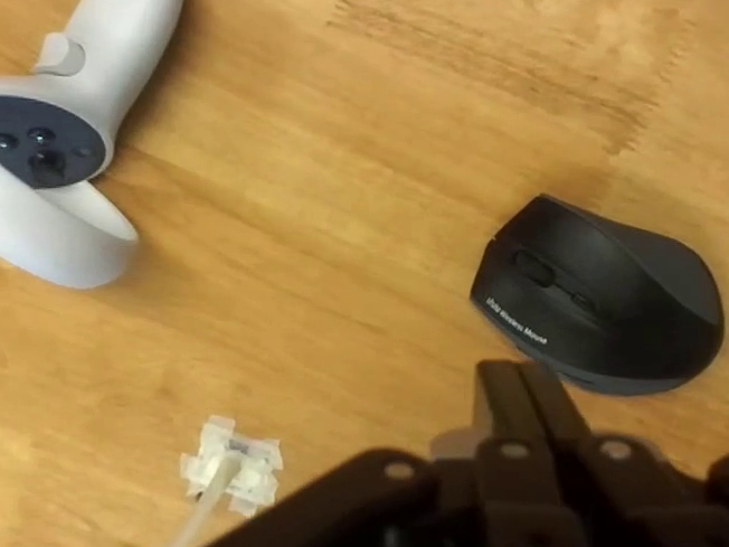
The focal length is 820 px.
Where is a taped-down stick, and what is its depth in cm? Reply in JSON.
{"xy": [208, 498], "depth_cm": 36.5}
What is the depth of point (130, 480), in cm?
40.4
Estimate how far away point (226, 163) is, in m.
0.358
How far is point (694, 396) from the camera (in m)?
0.358
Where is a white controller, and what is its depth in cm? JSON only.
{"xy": [34, 133], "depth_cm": 32.5}
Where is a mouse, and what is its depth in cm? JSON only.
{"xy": [599, 302], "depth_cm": 31.8}
